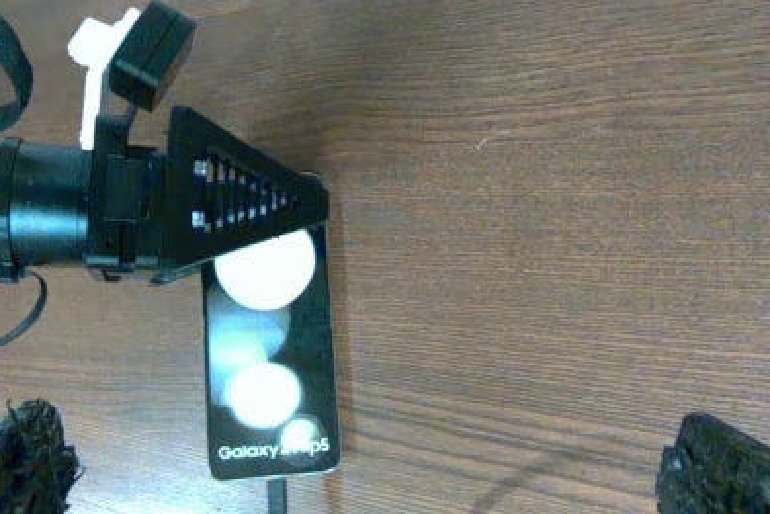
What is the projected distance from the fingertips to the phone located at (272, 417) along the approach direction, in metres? 0.204 m.
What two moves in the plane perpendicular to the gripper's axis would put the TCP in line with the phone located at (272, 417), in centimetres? 5.8 cm to the left, 18.5 cm down.
